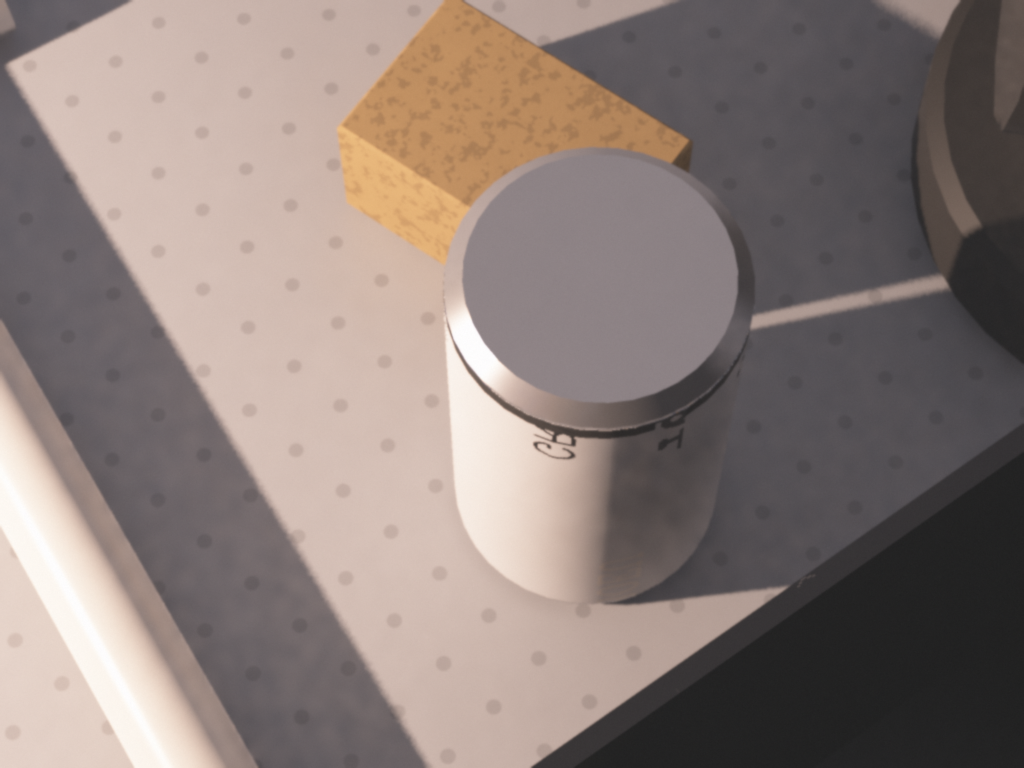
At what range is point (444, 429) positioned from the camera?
0.65 meters

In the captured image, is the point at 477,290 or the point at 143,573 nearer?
the point at 477,290

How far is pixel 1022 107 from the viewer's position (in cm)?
55.0

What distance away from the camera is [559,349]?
0.52 metres

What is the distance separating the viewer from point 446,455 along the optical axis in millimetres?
643

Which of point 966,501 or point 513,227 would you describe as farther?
point 513,227

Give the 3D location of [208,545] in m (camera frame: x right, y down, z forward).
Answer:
(-0.076, 0.041, 0.633)

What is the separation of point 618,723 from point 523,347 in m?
0.11

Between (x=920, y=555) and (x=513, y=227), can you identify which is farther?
(x=513, y=227)

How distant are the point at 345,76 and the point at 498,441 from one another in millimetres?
177

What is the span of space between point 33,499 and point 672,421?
0.17m

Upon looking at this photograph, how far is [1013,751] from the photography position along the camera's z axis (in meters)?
0.61

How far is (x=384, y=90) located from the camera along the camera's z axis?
2.090ft

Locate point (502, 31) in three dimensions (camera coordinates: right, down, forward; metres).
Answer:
(-0.002, -0.090, 0.644)

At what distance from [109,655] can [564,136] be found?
0.560 feet

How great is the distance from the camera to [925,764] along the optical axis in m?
0.61

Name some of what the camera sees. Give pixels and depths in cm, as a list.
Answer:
- can (593,369): 51.9 cm

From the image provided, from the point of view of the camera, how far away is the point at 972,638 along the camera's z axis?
0.60m
